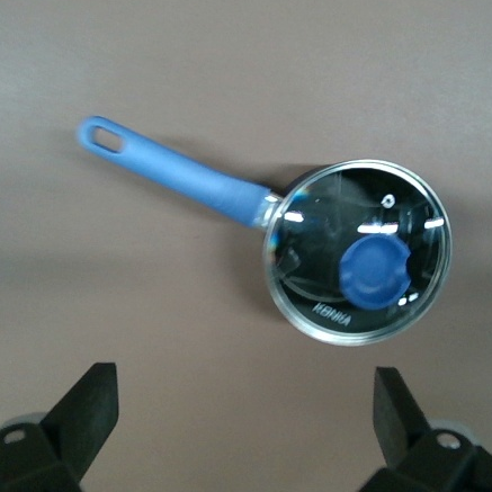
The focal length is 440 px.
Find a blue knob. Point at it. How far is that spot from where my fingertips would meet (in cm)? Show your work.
Where the fingertips would meet: at (246, 391), depth ≈ 16.4 cm
Blue knob: at (373, 271), depth ≈ 34.7 cm
Forward = object depth - fingertip depth = 34.7 - 16.4 = 18.3 cm
Right of the fingertips ≈ 8.9 cm
Down from the fingertips ≈ -2.6 cm
Total distance = sqrt(forward^2 + right^2 + down^2) = sqrt(18.3^2 + 8.9^2 + (-2.6)^2) = 20.5 cm
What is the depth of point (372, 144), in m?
0.461
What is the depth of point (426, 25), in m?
0.444
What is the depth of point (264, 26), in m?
0.429
